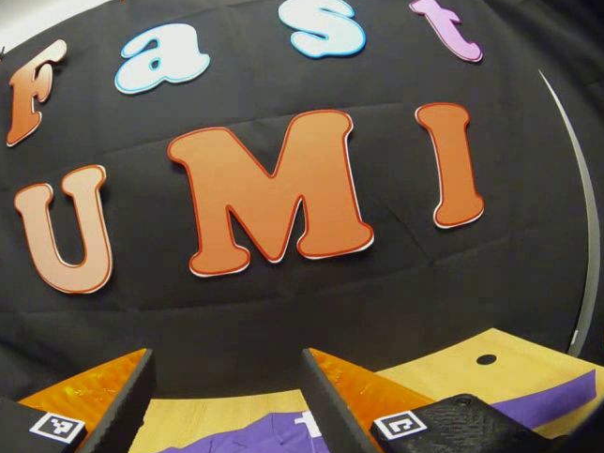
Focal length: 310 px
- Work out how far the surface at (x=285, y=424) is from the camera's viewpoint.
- 51.4 centimetres
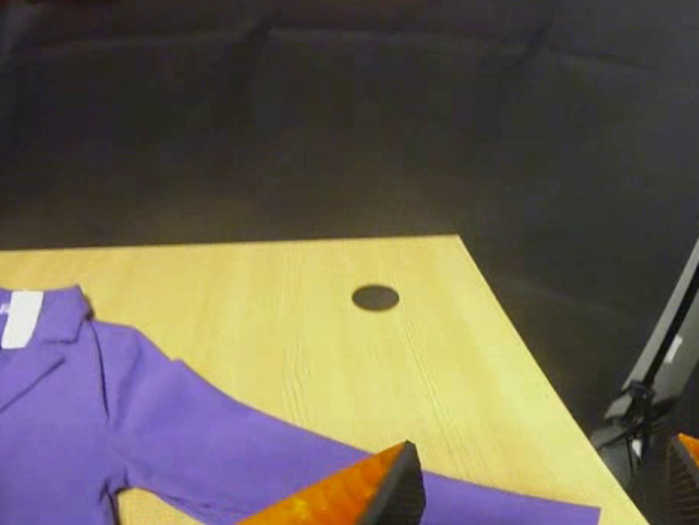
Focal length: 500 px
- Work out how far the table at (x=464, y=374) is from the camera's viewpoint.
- 44.0 centimetres
